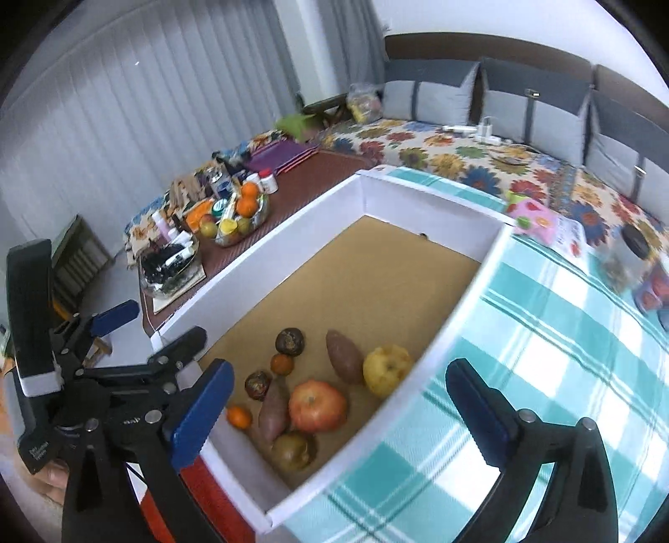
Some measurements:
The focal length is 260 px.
1. depth from camera for point (x=133, y=366)
In centimeters, please. Just the number.
11
2. what depth is point (x=374, y=507) at
In centimeters, please. Just the number.
21
3. Point (x=282, y=293) or point (x=466, y=129), which one's closer?
point (x=282, y=293)
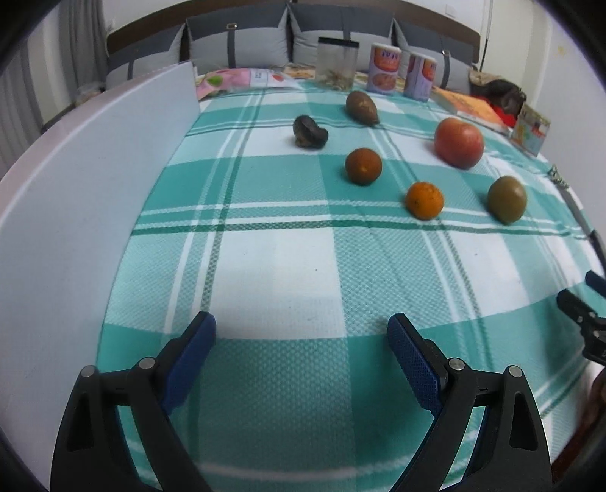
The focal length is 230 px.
4. depth from camera for point (x=319, y=420)
In centimeters, please. Just the number.
9
5. what depth is point (x=383, y=182) at
In centimeters, please. Just the number.
20
6. Point (x=205, y=122) or point (x=254, y=81), which one's closer?
point (x=205, y=122)
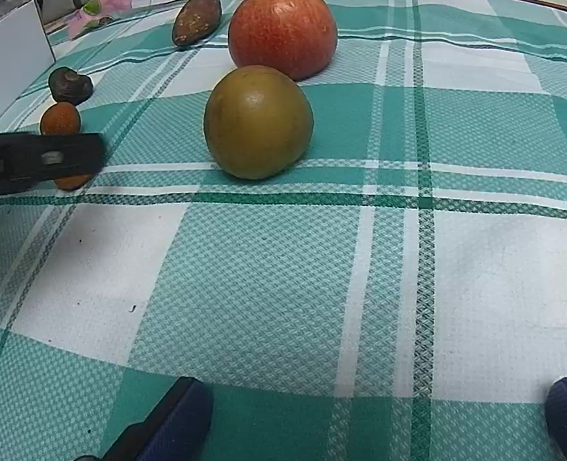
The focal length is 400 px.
7. depth from camera for point (x=69, y=337)
In centimeters, please. Just the number.
14
8. what depth is point (x=432, y=100) at
In centimeters, please. Just the number.
20
9. Point (x=373, y=142) or point (x=146, y=391), which one's closer?
point (x=146, y=391)
